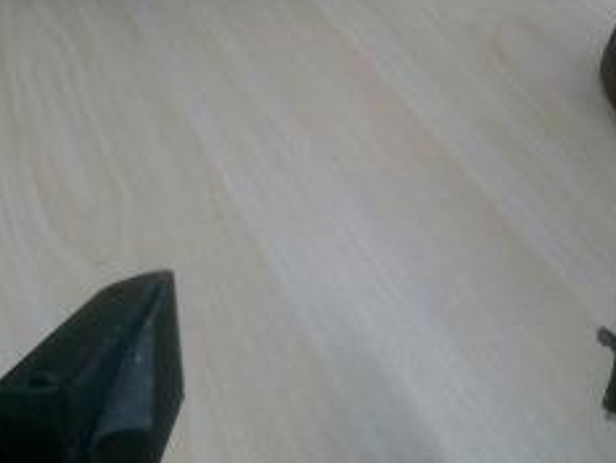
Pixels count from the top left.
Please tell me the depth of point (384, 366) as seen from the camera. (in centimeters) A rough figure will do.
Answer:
Maybe 16 centimeters.
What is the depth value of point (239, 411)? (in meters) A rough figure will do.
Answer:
Point (239, 411) sits about 0.16 meters away.
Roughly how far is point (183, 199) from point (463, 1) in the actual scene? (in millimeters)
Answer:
Around 170 millimeters.
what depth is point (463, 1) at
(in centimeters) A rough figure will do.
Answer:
Depth: 28 centimeters.
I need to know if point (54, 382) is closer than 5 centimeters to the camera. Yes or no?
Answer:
No
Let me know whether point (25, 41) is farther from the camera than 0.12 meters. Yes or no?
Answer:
Yes
